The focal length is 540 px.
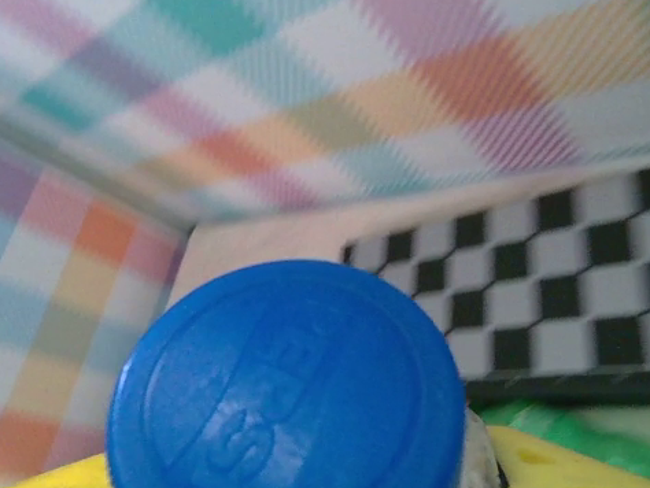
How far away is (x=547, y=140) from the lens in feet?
1.71

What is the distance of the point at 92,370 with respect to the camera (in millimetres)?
864

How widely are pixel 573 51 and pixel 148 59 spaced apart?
40.4cm

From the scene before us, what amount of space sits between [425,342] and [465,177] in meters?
0.57

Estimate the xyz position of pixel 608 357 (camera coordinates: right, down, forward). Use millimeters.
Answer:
(205, 82, 388)

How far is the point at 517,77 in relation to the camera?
1.495ft

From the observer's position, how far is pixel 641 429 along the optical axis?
1.282ft

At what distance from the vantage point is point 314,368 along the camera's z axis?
7.4 centimetres

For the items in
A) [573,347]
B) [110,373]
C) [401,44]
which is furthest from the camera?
[110,373]

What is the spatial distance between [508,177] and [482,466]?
0.54 metres

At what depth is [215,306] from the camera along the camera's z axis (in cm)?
8.0

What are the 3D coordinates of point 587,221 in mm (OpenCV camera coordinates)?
(215, -18, 443)

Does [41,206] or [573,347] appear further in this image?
[41,206]

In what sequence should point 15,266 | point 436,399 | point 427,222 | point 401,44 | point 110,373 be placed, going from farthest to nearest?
point 110,373 > point 15,266 > point 427,222 > point 401,44 > point 436,399

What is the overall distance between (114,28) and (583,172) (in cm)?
48.0

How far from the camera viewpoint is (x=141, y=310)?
0.94 metres

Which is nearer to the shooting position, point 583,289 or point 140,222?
point 583,289

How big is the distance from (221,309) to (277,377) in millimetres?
14

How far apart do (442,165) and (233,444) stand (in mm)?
568

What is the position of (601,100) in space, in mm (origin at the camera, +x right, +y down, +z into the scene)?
(231, -120, 454)

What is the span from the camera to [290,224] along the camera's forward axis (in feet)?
2.56

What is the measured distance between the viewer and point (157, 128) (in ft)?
2.28
